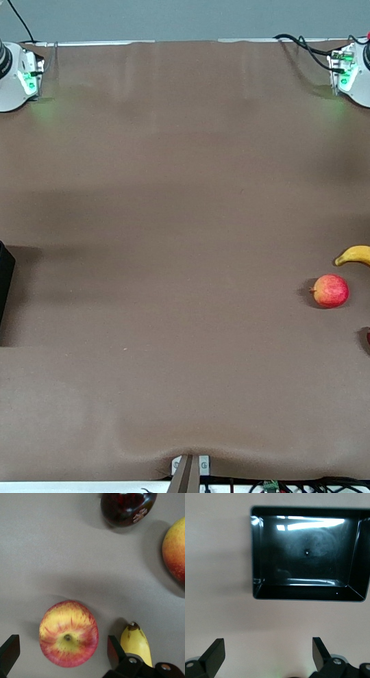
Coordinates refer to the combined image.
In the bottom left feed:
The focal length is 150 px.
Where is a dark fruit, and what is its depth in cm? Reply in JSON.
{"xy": [126, 507], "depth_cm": 15.9}
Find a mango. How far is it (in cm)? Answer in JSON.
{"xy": [181, 550], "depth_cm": 17.2}
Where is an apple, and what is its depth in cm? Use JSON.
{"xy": [68, 633], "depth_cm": 16.3}
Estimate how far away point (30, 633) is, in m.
0.225
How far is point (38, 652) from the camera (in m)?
0.229
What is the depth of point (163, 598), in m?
0.220
